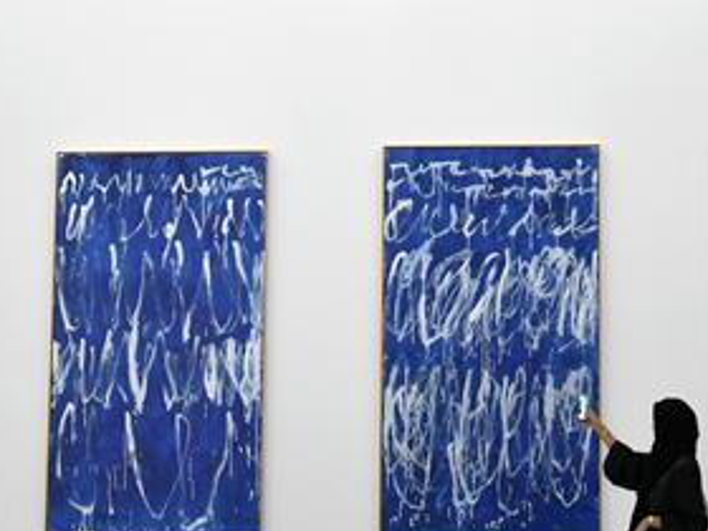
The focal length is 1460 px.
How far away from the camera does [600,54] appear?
32.5 ft

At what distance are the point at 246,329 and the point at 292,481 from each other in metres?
1.07

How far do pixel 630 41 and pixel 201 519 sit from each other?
4375mm

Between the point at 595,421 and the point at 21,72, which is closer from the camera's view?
the point at 595,421

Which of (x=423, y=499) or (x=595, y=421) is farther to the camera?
(x=423, y=499)

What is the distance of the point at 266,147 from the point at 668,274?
291 cm

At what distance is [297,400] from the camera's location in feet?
33.0

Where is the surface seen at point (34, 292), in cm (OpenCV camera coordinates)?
(-219, 18, 1042)

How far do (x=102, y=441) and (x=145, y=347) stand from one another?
0.69 metres

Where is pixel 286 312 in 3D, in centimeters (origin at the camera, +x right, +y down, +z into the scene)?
(-45, 32, 1012)

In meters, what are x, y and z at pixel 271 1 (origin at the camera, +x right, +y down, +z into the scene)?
(-0.57, -1.85, 10.33)

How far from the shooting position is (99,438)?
10191mm

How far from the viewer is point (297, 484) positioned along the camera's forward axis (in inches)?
394

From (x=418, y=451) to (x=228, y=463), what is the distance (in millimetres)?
1287

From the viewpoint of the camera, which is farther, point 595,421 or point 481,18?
point 481,18

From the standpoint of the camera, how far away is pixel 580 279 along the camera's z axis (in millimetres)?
9753

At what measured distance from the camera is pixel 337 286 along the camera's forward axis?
10086 mm

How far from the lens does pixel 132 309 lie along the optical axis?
10228 mm

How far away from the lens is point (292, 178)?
10.2 metres

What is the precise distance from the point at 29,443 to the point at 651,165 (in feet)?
15.3

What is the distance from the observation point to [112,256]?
1028cm
